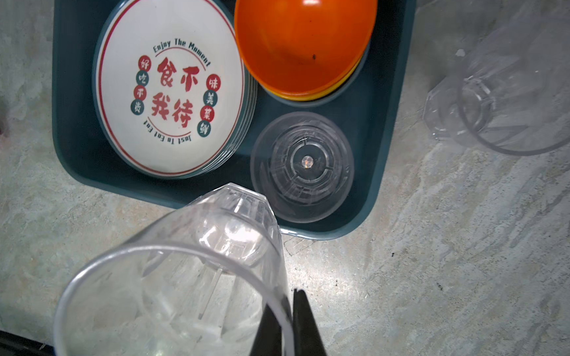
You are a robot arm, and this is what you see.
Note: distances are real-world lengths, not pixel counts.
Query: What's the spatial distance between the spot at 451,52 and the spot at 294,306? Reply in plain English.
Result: The distance separating the spot at 451,52 and the spot at 294,306 is roughly 27.8 cm.
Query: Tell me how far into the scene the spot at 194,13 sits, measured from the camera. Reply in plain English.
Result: The spot at 194,13 sits 23.7 cm from the camera.
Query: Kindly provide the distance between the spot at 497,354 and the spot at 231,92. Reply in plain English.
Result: The spot at 497,354 and the spot at 231,92 are 40.0 cm apart.
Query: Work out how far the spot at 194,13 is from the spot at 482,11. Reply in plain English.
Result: Measured point to point, the spot at 194,13 and the spot at 482,11 are 29.5 cm apart.
